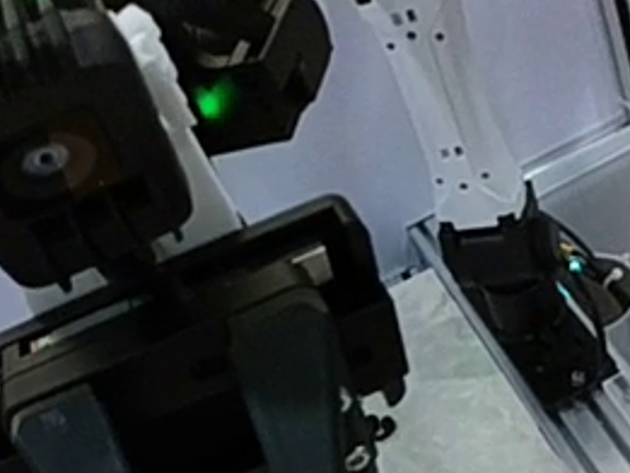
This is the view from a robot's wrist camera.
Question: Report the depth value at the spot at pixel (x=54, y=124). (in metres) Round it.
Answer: 0.11 metres

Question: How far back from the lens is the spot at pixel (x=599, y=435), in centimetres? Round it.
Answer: 59 centimetres

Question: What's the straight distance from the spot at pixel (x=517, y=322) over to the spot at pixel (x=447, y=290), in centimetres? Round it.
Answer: 13 centimetres

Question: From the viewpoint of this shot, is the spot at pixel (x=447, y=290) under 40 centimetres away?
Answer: no

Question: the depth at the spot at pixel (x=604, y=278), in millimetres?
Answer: 706 millimetres

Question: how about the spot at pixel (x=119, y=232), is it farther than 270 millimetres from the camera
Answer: no

